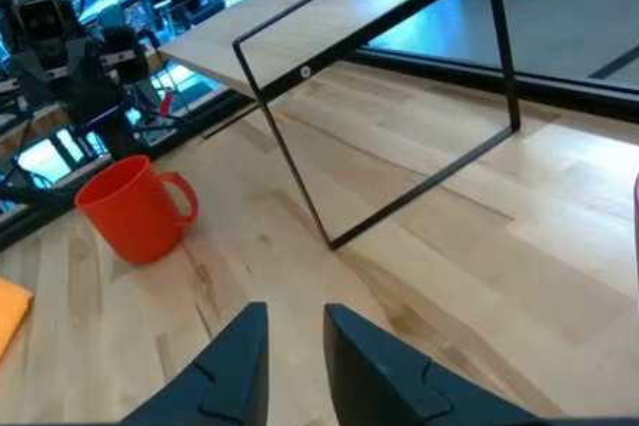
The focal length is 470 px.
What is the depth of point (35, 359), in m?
0.46
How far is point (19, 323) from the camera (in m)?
0.52
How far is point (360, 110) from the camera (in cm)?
56.9
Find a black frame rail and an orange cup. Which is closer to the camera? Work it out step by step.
Black frame rail: pixel (313, 66), depth ≈ 31.8 cm
Orange cup: pixel (123, 200), depth ≈ 45.4 cm
Depths: 31.8 < 45.4
Closer: black frame rail
